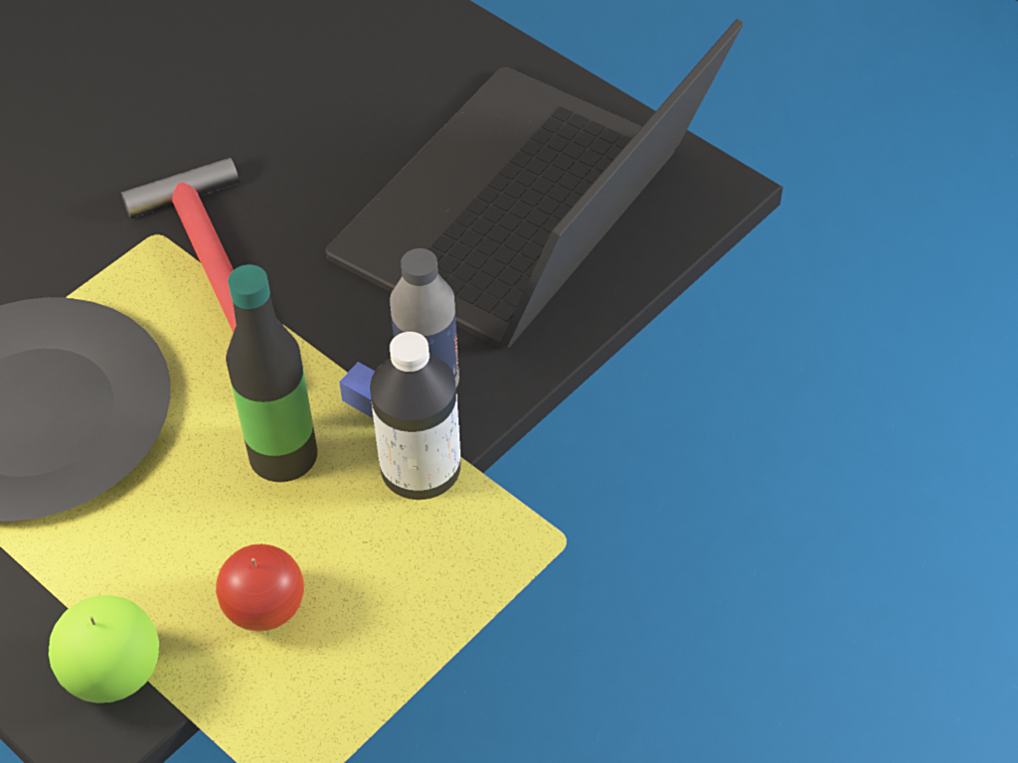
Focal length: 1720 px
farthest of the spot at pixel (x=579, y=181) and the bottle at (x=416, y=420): The spot at pixel (x=579, y=181)
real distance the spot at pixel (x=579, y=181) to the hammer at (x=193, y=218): 0.4 m
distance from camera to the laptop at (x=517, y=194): 1.7 m
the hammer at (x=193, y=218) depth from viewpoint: 1.6 m
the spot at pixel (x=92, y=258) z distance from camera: 1.6 m
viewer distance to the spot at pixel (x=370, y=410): 1.5 m
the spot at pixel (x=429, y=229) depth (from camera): 1.6 m
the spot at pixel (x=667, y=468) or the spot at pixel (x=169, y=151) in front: The spot at pixel (x=169, y=151)
